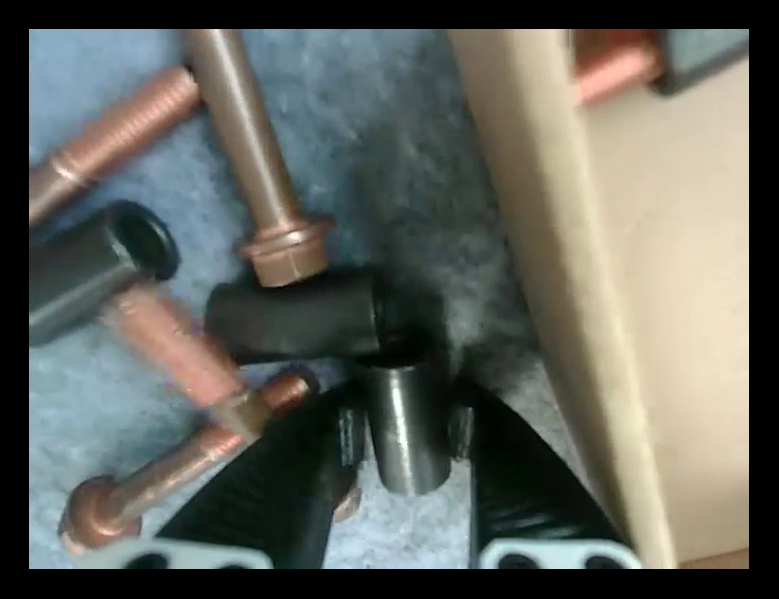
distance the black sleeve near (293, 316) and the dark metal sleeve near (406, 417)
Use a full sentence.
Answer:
The segment joining the black sleeve near (293, 316) and the dark metal sleeve near (406, 417) has a length of 0.031m.
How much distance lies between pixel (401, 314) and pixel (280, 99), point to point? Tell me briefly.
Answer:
The real-world distance between pixel (401, 314) and pixel (280, 99) is approximately 0.051m.
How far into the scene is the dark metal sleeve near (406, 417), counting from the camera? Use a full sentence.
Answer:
Along the camera's viewing axis, the dark metal sleeve near (406, 417) is 0.103m out.
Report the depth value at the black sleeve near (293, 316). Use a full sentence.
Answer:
The black sleeve near (293, 316) appears at a camera distance of 0.100m.
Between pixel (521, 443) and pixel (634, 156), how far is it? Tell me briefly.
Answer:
The estimated distance from pixel (521, 443) to pixel (634, 156) is 0.059m.
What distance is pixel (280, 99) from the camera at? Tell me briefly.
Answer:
Pixel (280, 99) appears at a camera distance of 0.097m.
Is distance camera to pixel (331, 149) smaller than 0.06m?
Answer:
no
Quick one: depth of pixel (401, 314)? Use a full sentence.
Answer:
Seen from the camera, pixel (401, 314) lies at a depth of 0.114m.
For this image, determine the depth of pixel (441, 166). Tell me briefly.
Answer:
From the viewpoint of this photo, pixel (441, 166) is 0.101m away.
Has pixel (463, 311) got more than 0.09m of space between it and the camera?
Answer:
yes
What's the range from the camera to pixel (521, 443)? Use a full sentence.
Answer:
From where the picture was taken, pixel (521, 443) is about 0.098m away.
